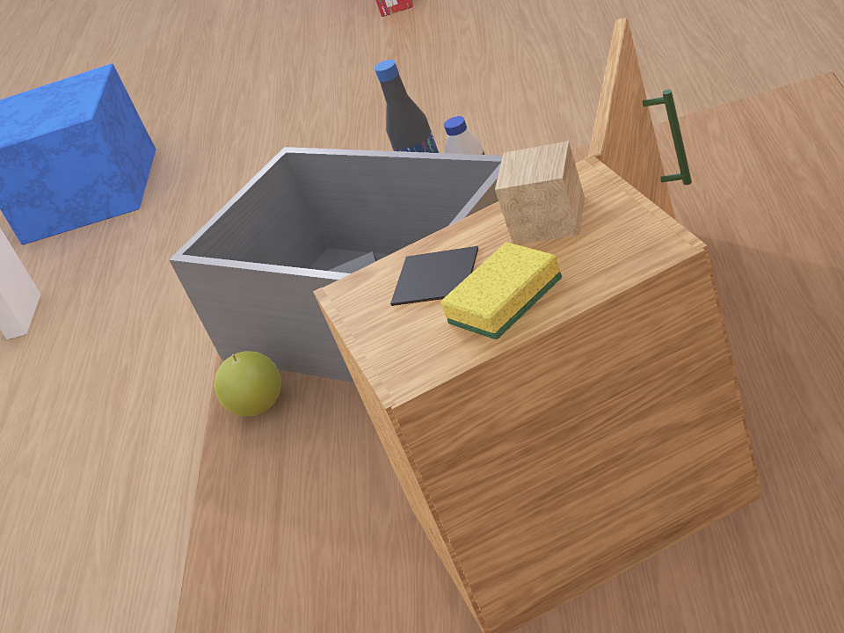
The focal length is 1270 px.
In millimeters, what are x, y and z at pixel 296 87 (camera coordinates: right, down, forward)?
(-389, -710, 3930)

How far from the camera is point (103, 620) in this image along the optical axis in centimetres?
231.8

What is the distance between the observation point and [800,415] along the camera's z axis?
4.270 feet

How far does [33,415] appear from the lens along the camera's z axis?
9.616ft

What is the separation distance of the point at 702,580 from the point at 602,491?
0.428 feet

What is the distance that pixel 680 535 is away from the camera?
47.92 inches

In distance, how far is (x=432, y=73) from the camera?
12.158 ft

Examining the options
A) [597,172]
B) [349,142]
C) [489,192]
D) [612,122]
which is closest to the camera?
[597,172]

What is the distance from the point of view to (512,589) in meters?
1.171

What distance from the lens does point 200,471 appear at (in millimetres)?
1538

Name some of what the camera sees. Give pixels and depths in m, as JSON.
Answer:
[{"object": "block", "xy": [540, 193], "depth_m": 1.115}, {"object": "sponge", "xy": [501, 290], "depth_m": 1.061}]

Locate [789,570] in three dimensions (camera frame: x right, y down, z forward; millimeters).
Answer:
(335, 231, 1155)

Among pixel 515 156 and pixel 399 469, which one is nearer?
pixel 515 156

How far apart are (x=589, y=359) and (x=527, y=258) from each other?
0.331 feet

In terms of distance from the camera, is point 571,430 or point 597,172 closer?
point 571,430

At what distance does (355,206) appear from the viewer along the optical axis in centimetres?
175.6

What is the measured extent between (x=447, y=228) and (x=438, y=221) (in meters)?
0.474

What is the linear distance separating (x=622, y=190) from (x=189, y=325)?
2003mm
